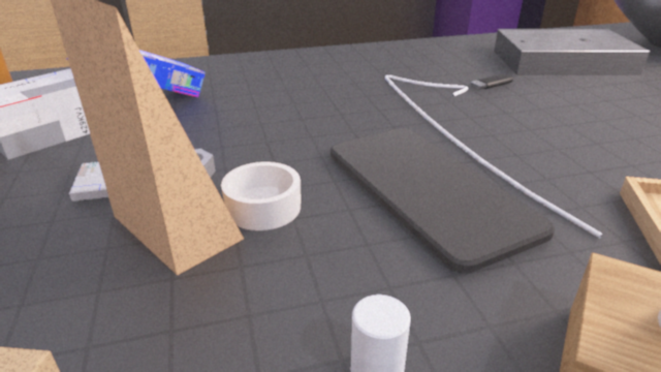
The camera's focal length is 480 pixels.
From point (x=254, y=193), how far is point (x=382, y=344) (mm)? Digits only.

165

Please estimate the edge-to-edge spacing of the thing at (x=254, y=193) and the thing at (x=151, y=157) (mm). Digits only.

4

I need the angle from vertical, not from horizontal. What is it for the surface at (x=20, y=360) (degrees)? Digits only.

90

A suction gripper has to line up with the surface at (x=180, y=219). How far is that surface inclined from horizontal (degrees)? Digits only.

90

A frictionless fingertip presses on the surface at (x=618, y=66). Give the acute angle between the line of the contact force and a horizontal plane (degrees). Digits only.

0

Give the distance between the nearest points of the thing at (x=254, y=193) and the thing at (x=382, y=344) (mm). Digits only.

104

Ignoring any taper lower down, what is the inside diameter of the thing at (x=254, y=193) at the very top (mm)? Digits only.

41

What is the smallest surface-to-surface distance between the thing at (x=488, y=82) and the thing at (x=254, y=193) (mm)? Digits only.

258

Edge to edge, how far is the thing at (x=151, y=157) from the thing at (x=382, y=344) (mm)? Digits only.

104

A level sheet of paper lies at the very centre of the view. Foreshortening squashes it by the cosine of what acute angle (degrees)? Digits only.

58

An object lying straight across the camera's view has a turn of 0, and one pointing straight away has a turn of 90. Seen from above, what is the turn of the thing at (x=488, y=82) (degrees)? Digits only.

30

